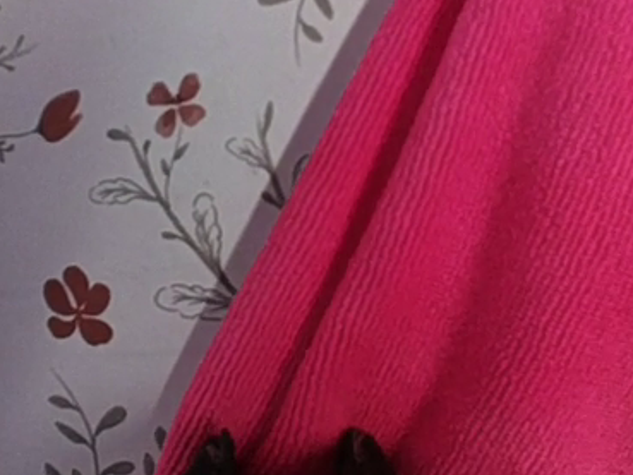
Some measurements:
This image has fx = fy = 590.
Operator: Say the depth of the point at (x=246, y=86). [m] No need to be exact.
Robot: 0.10 meters.
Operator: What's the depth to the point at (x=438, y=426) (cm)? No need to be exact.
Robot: 9 centimeters.
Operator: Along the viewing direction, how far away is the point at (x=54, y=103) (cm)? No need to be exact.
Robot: 11 centimeters.
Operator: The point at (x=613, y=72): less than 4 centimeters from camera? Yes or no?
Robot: No.
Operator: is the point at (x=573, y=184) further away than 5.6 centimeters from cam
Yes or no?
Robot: Yes.
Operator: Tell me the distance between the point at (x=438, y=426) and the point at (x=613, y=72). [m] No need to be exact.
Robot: 0.06 meters.
